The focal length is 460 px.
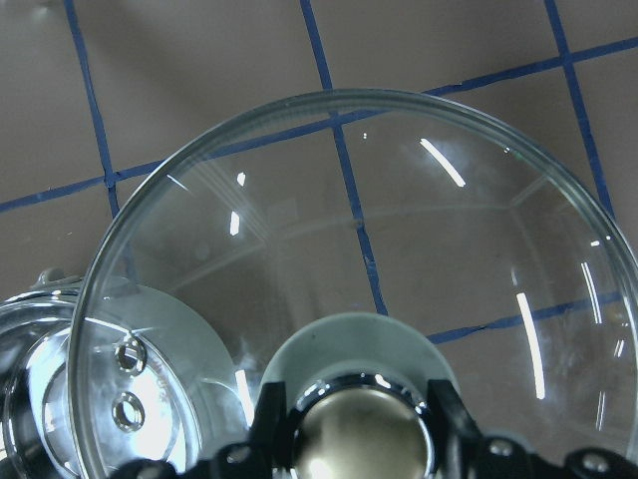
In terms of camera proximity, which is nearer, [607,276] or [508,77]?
[607,276]

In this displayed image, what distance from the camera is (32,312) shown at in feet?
1.181

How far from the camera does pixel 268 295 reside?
389 millimetres

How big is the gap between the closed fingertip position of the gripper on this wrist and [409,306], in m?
0.311

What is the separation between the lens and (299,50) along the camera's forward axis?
1.555ft

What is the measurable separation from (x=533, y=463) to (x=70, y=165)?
0.508m

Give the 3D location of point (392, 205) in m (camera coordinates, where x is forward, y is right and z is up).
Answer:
(0.449, 0.069, 0.033)

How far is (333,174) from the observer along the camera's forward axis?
1.495ft

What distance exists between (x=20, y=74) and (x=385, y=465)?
552 millimetres

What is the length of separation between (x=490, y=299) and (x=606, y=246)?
0.278m

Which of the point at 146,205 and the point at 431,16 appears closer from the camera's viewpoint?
the point at 146,205

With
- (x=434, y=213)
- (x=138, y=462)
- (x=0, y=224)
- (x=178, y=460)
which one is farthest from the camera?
(x=0, y=224)

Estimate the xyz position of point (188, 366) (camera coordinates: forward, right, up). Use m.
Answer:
(0.275, -0.078, -0.075)

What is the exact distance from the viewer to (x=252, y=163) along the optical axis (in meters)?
0.446

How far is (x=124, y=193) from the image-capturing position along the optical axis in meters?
0.482

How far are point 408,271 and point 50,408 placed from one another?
36.6 centimetres

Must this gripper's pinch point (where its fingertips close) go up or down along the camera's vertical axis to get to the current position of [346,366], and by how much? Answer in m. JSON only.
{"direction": "up", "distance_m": 0.019}

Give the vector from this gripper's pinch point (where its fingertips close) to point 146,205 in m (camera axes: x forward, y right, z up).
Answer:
(0.044, -0.089, 0.073)

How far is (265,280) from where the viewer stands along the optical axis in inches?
15.24

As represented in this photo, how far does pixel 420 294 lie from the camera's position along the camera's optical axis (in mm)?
461

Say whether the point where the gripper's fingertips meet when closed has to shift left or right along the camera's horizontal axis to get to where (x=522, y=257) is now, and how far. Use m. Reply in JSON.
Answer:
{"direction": "right", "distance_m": 0.158}

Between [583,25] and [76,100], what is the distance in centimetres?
52.3

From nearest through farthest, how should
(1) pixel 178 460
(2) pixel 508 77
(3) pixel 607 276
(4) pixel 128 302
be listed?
(3) pixel 607 276
(4) pixel 128 302
(1) pixel 178 460
(2) pixel 508 77

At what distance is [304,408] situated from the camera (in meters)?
0.133

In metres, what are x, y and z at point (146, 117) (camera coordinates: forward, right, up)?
(0.482, -0.182, 0.127)

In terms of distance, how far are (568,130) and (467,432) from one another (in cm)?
42.5
